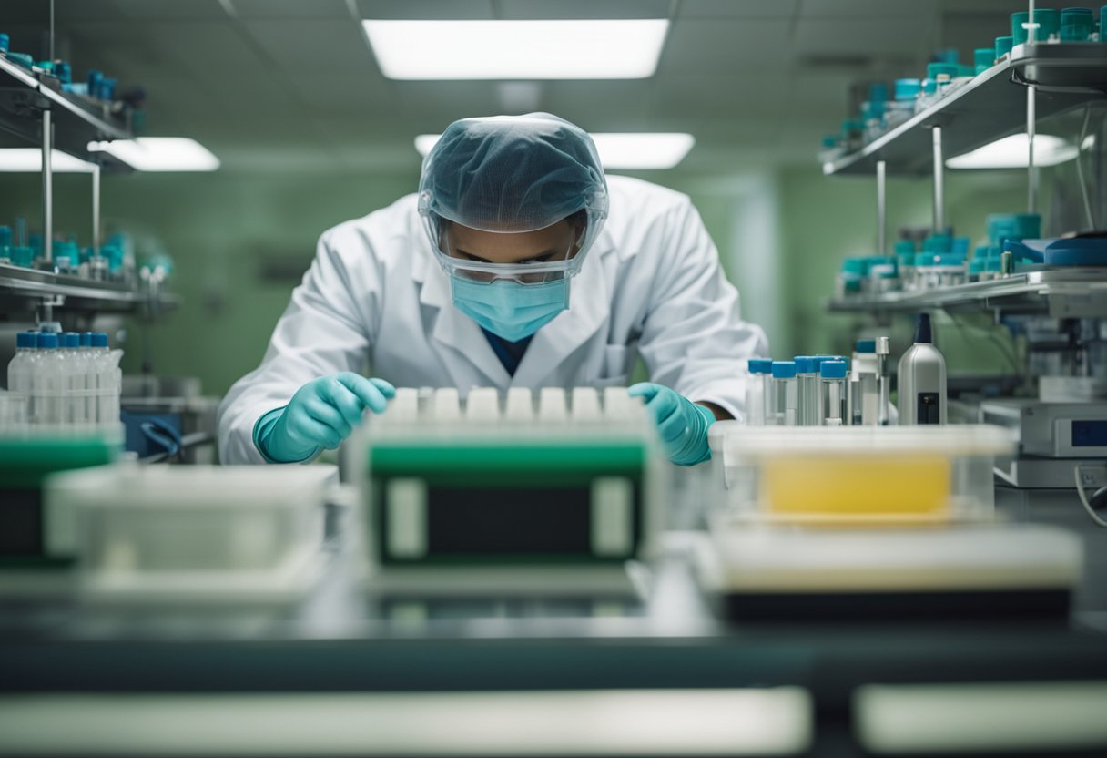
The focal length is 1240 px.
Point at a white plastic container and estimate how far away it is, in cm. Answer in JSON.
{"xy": [190, 530], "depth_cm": 87.7}
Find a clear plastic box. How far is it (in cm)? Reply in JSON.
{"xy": [858, 474], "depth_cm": 91.0}
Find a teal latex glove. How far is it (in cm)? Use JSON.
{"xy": [319, 415], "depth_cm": 128.5}
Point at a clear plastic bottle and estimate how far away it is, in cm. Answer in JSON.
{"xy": [75, 382], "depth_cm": 128.1}
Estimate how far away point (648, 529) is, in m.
0.875
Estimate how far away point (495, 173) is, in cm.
147.2
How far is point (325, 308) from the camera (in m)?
1.746
